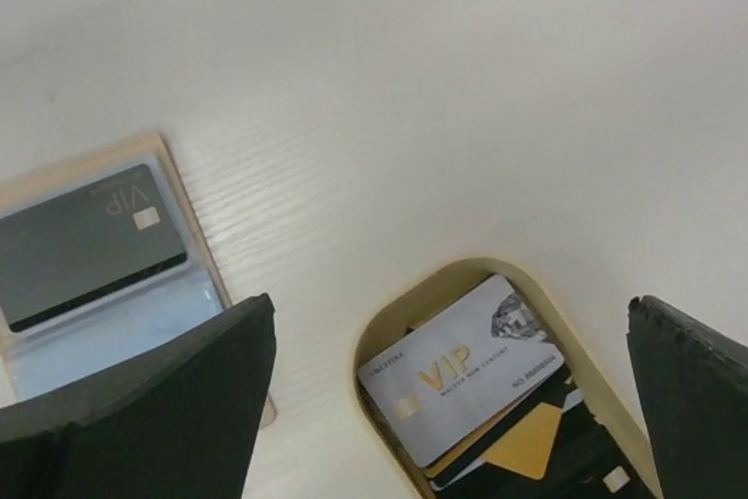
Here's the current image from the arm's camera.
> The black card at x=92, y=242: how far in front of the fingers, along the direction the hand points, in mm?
Something like 105 millimeters.
